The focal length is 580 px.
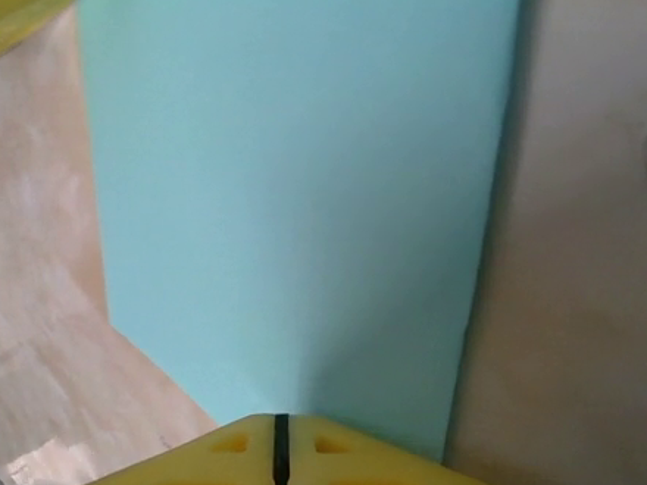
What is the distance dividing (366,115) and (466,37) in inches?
0.66

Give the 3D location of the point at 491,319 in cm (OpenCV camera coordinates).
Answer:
(2.1, 1.0, 7.4)

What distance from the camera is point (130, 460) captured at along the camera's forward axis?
0.168 meters

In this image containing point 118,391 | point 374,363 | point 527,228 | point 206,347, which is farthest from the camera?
point 118,391

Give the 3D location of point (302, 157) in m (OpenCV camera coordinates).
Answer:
(-0.003, -0.013, 0.086)

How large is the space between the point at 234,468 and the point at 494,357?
3.5 centimetres

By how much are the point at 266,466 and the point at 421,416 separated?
0.025m

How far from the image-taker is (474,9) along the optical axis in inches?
2.49

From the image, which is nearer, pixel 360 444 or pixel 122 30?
pixel 360 444

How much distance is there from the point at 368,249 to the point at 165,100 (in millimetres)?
50

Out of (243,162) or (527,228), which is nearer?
(527,228)

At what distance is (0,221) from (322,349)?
141 mm

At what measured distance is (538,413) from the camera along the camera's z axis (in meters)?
0.073

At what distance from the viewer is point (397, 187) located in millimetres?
77

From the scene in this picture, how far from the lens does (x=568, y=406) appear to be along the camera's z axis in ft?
0.231

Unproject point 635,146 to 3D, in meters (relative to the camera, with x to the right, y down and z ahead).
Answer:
(0.030, -0.009, 0.057)

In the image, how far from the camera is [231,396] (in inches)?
4.69

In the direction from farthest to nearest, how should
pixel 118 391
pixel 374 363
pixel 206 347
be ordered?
pixel 118 391 > pixel 206 347 > pixel 374 363

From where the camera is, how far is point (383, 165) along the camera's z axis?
0.077m

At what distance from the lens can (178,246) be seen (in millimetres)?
116

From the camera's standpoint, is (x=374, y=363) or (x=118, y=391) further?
(x=118, y=391)

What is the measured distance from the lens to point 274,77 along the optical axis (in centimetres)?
8.5

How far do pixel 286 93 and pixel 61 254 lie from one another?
0.103m
